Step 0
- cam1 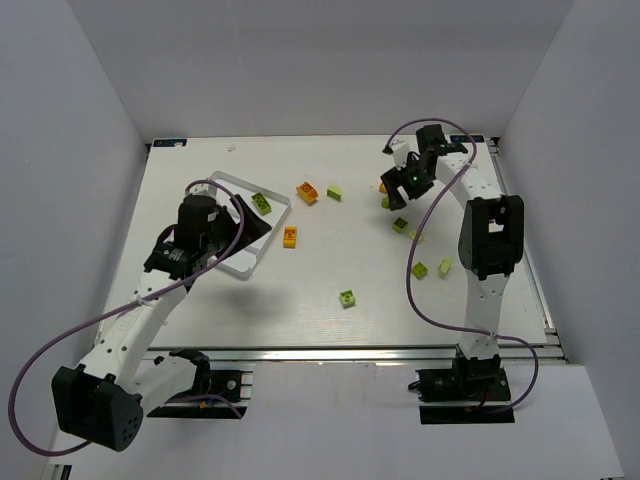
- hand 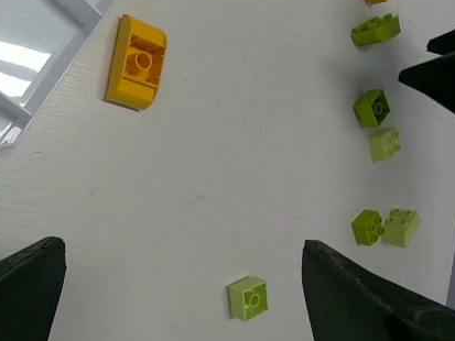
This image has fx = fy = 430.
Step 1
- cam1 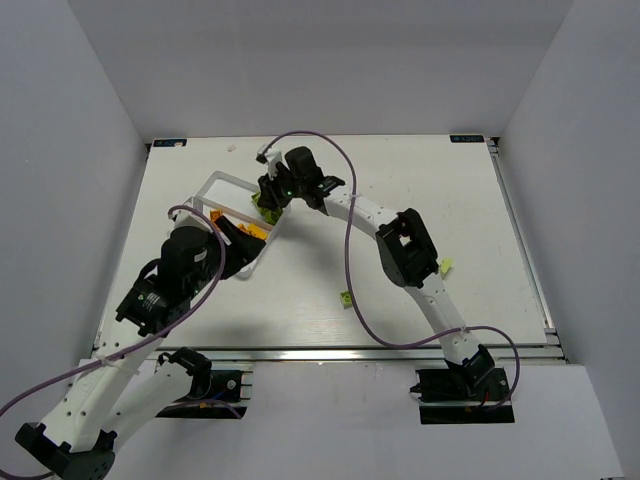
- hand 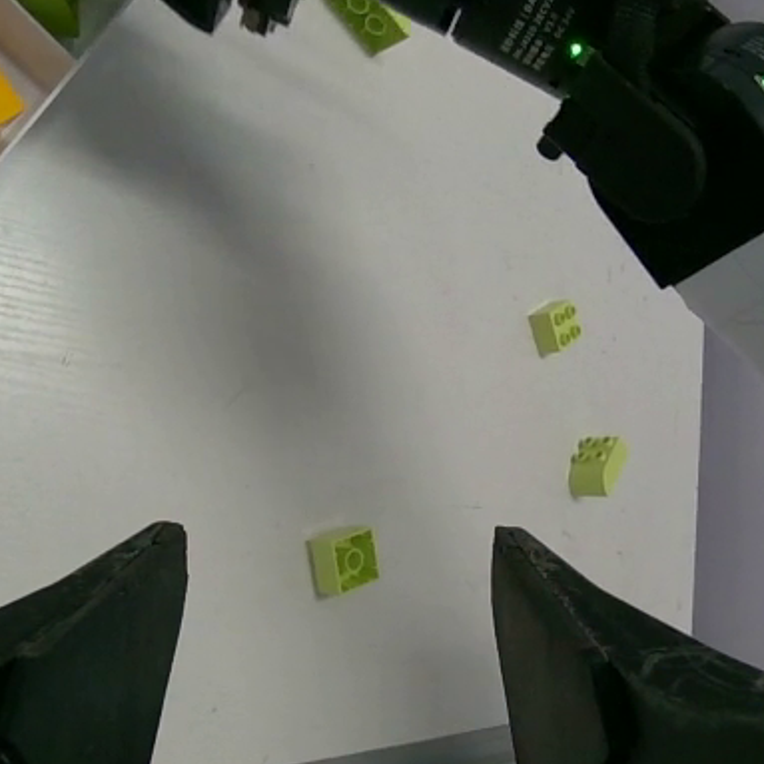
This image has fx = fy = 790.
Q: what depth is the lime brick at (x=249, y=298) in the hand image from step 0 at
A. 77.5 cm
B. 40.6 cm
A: B.
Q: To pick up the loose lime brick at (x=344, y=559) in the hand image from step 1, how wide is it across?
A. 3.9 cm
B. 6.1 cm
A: A.
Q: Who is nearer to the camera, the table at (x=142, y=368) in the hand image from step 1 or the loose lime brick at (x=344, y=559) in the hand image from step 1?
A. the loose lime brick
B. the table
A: B.
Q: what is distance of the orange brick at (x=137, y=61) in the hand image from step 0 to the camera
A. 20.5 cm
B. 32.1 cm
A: B.
